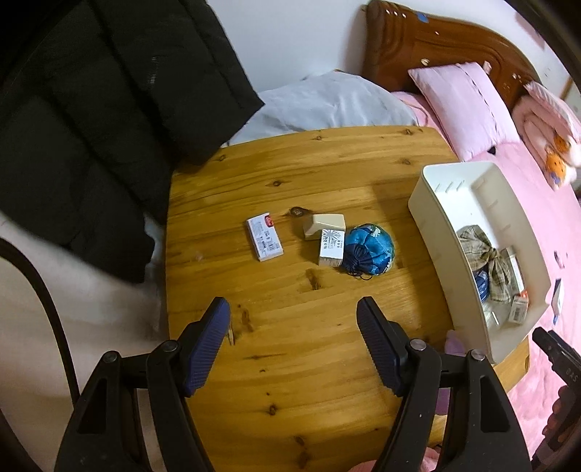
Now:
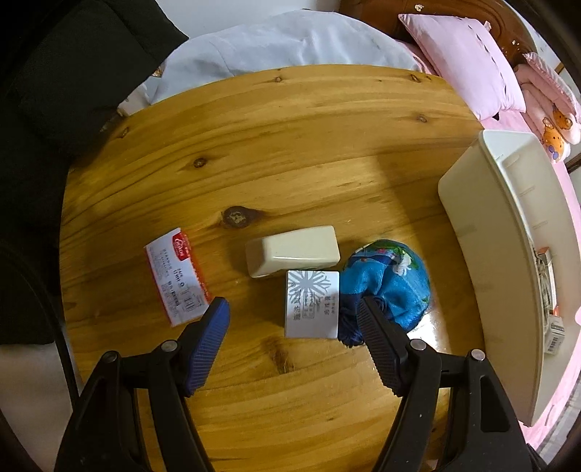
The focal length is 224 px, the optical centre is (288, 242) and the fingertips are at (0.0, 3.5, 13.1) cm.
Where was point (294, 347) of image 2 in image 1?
[322, 274]
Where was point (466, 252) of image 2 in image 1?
[424, 237]
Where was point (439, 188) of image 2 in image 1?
[408, 203]
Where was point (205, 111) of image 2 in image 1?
[276, 154]
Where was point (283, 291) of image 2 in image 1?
[319, 239]
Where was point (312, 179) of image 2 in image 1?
[335, 196]
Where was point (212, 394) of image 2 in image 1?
[272, 301]
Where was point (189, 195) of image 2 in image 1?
[271, 199]
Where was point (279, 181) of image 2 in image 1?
[319, 196]
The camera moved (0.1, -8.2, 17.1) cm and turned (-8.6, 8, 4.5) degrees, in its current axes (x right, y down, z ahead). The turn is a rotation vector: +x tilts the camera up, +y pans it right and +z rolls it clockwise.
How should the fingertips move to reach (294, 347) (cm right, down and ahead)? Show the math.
Same point in image 1: (322, 274)
Lens distortion: small
Without the rotation = (322, 274) rotated by (8.6, -8, -4.5) degrees = (291, 238)
Shift in y = 238 - 347 = -109 px
Pixels from centre = 238 - 242 = -4 px
Depth = (focal length × move down - pixels from centre × move ahead) / shift = (224 × (-8.2) - (-4) × 17.1) / (-109) = (-1836.8 - (-68.4)) / (-109) = -1768.4 / (-109) = 16.2 cm
Right of the camera ≈ 0.5 cm
Down from the camera ≈ 8.2 cm
Offset = (right, down, depth) - fingertips = (0.5, 8.2, 16.2) - (0.0, 3.5, 13.1) = (0.5, 4.7, 3.1) cm
Would closing now pinch that exact spot? no
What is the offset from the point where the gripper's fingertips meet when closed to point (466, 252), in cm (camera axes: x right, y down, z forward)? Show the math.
Same point in image 1: (424, 237)
Lens distortion: too large to triangulate
Depth ≈ 15.5 cm
Right of the camera ≈ 16.1 cm
Down from the camera ≈ 0.9 cm
Offset = (right, down, depth) - fingertips = (16.1, 0.9, 15.5) - (0.0, 3.5, 13.1) = (16.1, -2.6, 2.4) cm
Would closing now pinch that exact spot? no
